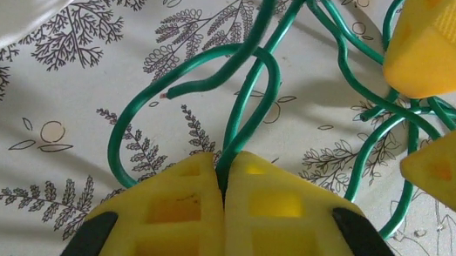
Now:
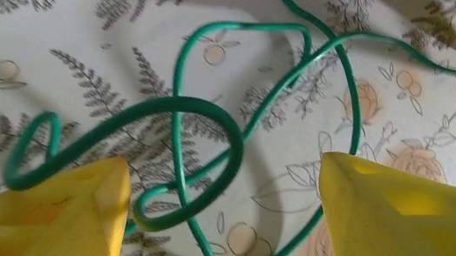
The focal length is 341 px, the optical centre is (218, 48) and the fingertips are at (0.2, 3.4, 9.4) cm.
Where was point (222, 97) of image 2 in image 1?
[279, 160]
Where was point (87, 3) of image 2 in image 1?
[135, 57]
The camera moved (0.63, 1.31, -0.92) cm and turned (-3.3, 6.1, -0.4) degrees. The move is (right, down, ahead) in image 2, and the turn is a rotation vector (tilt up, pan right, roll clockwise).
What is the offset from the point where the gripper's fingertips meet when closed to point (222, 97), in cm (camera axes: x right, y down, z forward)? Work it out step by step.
In image 1: (279, 160)
Lens distortion: small
Corrected for the turn = (279, 160) rotated by (3.3, -6.1, 0.4) degrees = (241, 138)
Parallax in y = 138 - 97 = 41 px
Pixels from centre = 138 - 48 = 90 px
Depth = (focal length * move down - pixels from centre * move ahead) / parallax = (341 * 1.31 - 90 * (-0.92)) / 41 = (446.71 - (-82.8)) / 41 = 529.51 / 41 = 12.9 cm
Right of the camera = (x - centre x) * depth / focal length = (222 - 218) * 12.9 / 341 = 0.2 cm
Down from the camera = (y - centre y) * depth / focal length = (97 - 48) * 12.9 / 341 = 1.9 cm
From the fingertips = (right, down, depth) - fingertips = (0.2, 1.9, 12.9) - (0.2, 3.4, 9.4) = (0.0, -1.5, 3.5) cm
Between the fingers? no
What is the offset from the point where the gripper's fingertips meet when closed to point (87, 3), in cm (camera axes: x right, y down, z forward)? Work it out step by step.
In image 1: (135, 57)
Lens distortion: small
Corrected for the turn = (135, 57) rotated by (3.3, -6.1, 0.4) degrees = (95, 37)
Parallax in y = 37 - 3 = 34 px
Pixels from centre = 37 - 48 = -11 px
Depth = (focal length * move down - pixels from centre * move ahead) / parallax = (341 * 1.31 - (-11) * (-0.92)) / 34 = (446.71 - 10.12) / 34 = 436.59 / 34 = 12.8 cm
Right of the camera = (x - centre x) * depth / focal length = (87 - 218) * 12.8 / 341 = -4.9 cm
Down from the camera = (y - centre y) * depth / focal length = (3 - 48) * 12.8 / 341 = -1.7 cm
From the fingertips = (right, down, depth) - fingertips = (-4.9, -1.7, 12.8) - (0.2, 3.4, 9.4) = (-5.1, -5.1, 3.4) cm
Between the fingers? no
